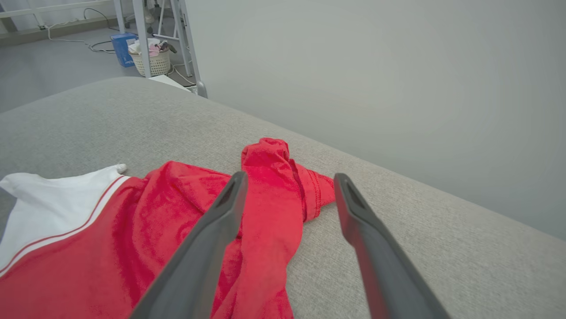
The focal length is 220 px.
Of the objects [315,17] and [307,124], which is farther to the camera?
[307,124]

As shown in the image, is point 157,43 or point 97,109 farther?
point 157,43

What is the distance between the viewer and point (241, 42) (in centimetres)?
59.0

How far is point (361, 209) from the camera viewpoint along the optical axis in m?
0.08

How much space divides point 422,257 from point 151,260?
258 millimetres

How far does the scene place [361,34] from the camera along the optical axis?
0.41 metres

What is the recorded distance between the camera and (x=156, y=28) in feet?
7.30

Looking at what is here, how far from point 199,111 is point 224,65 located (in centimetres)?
33.3

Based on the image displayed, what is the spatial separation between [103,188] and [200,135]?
144 millimetres

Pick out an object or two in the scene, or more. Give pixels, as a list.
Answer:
- basket (151, 61)

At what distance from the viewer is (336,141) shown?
1.893 feet

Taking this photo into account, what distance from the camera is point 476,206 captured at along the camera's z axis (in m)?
0.30

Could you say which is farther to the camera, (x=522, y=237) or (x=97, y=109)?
(x=97, y=109)

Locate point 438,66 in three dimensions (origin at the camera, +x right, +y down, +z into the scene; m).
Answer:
(0.274, -0.162, 0.372)

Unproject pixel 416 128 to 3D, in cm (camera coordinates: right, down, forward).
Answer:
(27.8, -6.4, 44.8)

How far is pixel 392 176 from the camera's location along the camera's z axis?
331 millimetres

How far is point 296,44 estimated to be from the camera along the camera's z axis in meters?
0.50

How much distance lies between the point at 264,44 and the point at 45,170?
0.49m
